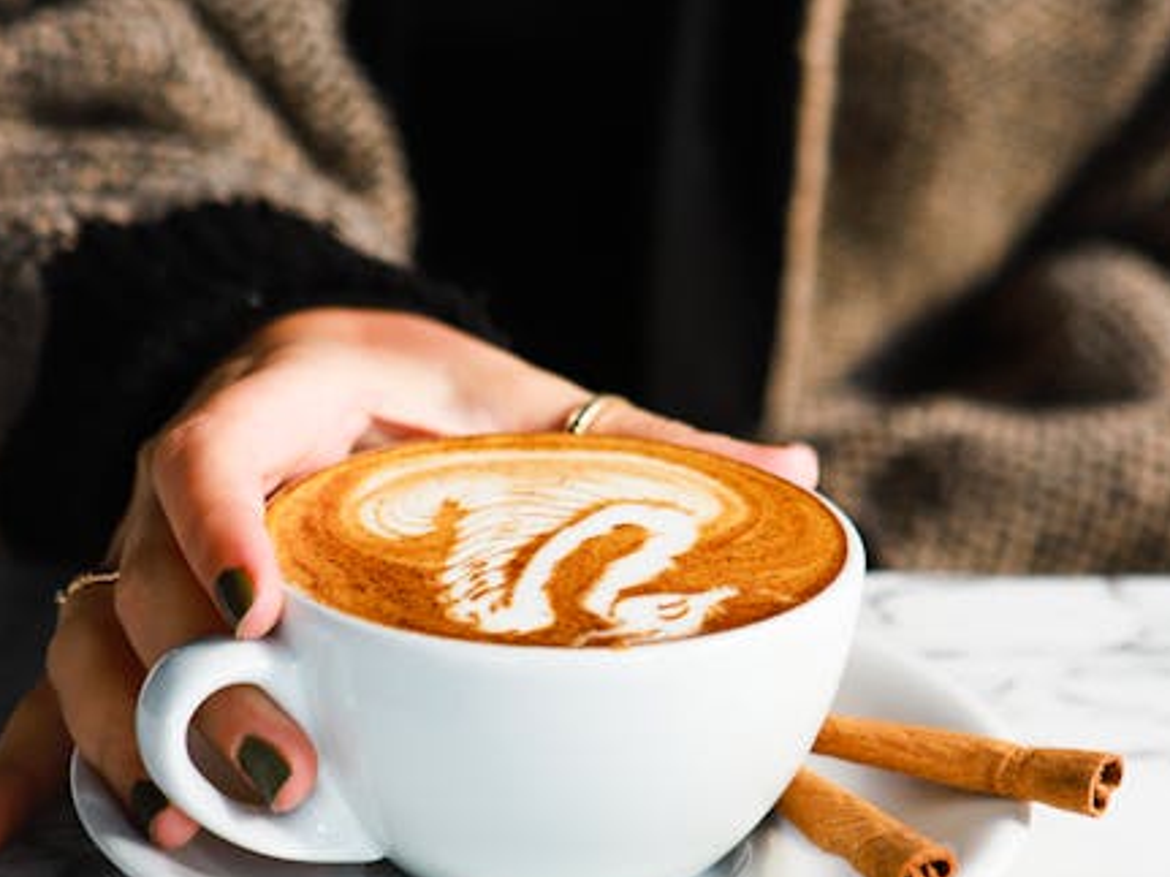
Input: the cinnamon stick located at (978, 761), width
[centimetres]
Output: approx. 0.9 cm
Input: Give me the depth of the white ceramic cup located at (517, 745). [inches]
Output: approx. 19.1 in
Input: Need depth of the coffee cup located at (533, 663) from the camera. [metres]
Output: approx. 0.479 m
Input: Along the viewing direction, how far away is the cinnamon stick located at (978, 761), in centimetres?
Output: approx. 54.3 cm
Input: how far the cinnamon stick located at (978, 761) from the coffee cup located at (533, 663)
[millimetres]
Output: approx. 102 mm
